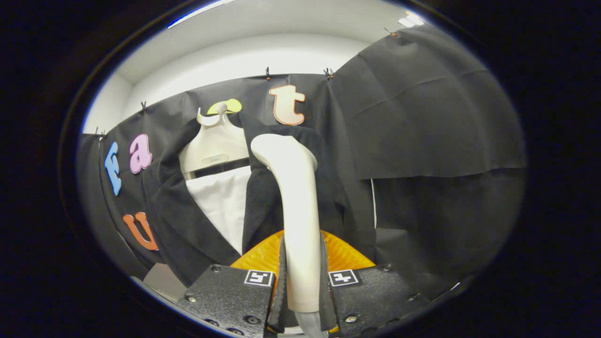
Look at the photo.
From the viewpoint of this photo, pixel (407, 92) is 15 in away.
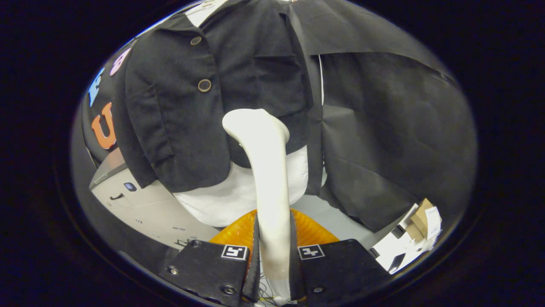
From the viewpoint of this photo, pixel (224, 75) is 7 in away.
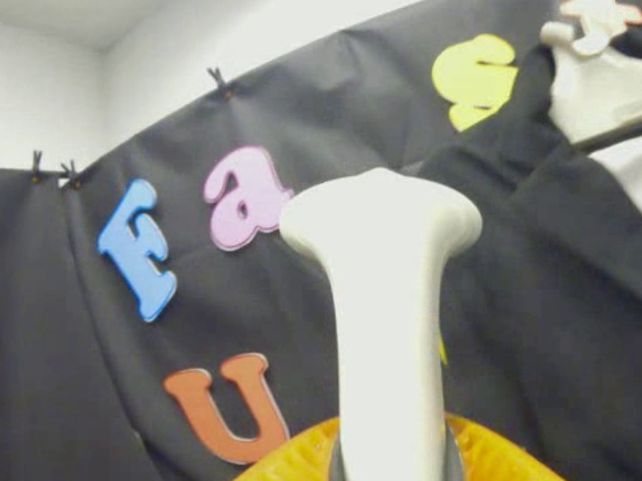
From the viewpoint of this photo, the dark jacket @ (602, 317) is 10 in away.
